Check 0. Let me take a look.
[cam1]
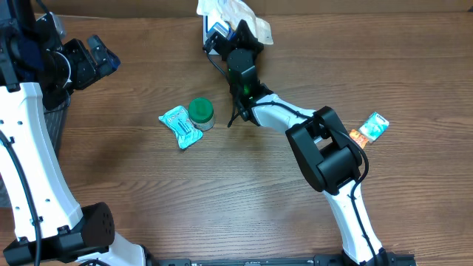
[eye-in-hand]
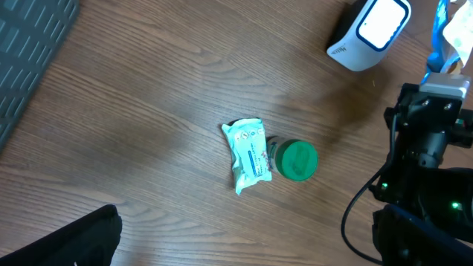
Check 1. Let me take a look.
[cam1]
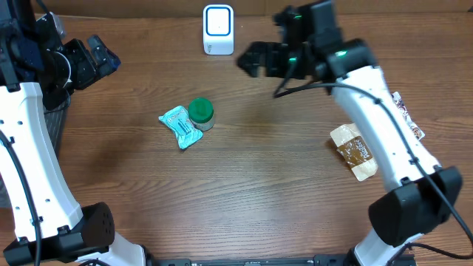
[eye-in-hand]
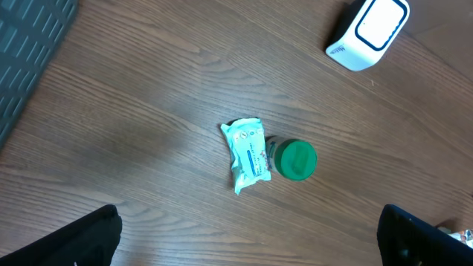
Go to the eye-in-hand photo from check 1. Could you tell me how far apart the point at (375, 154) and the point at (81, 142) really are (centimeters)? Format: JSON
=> {"value_cm": 57.3}
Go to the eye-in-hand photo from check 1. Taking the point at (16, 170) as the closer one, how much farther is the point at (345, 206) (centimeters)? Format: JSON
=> {"value_cm": 16.3}
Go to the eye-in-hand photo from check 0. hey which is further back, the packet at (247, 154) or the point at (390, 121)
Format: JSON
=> {"value": "packet at (247, 154)"}
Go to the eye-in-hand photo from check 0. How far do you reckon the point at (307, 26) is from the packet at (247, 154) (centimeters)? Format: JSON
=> {"value_cm": 27.7}
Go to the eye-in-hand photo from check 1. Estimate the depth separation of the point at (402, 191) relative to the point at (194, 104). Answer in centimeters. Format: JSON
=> {"value_cm": 14.0}
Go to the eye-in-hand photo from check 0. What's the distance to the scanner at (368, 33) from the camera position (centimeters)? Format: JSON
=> {"value_cm": 42.3}
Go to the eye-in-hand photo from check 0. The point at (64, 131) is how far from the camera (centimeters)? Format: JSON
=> {"value_cm": 36.8}
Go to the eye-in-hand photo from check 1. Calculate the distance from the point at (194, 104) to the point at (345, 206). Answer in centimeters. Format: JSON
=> {"value_cm": 38.4}
